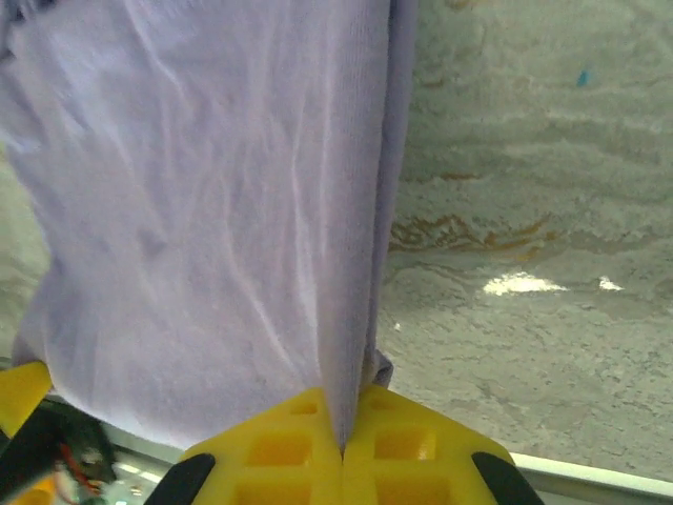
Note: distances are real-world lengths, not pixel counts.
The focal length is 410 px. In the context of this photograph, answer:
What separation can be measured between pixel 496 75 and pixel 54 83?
0.221 metres

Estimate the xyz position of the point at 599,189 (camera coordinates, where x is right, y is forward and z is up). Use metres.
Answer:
(0.069, 0.108, 0.017)

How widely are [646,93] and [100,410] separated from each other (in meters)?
0.298

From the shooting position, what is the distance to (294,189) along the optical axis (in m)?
0.150

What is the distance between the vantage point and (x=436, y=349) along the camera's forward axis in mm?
148

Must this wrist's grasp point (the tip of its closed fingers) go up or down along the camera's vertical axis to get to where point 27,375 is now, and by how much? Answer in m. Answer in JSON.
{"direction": "down", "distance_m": 0.033}

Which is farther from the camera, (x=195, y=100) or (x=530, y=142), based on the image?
(x=195, y=100)

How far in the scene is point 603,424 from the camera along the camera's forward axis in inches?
5.00

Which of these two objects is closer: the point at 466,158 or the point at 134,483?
the point at 466,158

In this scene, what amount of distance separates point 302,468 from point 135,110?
181mm

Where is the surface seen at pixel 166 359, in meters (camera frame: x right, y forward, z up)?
(-0.094, 0.225, -0.059)

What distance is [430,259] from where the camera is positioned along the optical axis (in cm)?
13.9

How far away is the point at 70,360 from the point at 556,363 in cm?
26.7

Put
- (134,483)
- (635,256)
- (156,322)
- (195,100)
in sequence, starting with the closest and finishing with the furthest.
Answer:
1. (635,256)
2. (195,100)
3. (156,322)
4. (134,483)

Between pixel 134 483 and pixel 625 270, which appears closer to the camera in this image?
pixel 625 270

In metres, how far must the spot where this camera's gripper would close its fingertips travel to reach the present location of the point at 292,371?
0.086

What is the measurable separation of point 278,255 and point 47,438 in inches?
14.49

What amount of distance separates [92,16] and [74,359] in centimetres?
19.4

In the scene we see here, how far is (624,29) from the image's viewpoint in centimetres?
9.5

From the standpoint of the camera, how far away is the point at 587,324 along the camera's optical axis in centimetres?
12.0

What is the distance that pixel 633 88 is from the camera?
9.7 centimetres

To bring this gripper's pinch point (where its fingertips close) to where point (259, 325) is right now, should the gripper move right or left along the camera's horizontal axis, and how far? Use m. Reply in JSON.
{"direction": "left", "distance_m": 0.036}

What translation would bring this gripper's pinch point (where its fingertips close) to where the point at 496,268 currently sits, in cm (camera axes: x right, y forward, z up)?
(4.9, 3.5, 3.0)

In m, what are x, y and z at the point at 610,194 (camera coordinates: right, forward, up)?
(0.072, 0.107, 0.015)

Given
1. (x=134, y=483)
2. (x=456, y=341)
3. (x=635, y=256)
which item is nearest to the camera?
(x=635, y=256)

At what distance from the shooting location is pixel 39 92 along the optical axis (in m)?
0.222

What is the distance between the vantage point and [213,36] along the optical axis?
0.150 m
